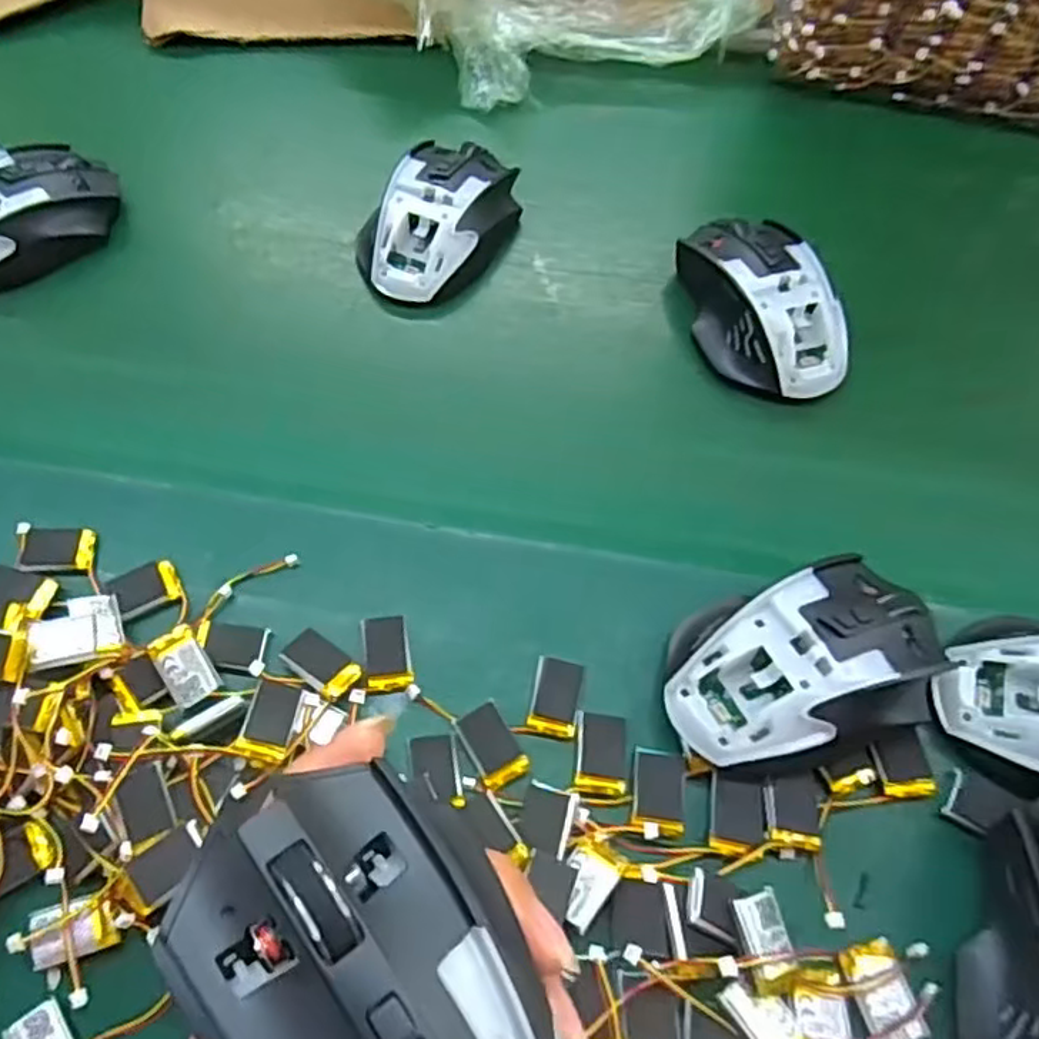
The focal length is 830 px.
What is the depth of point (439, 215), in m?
0.46
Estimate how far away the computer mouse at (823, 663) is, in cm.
33.6
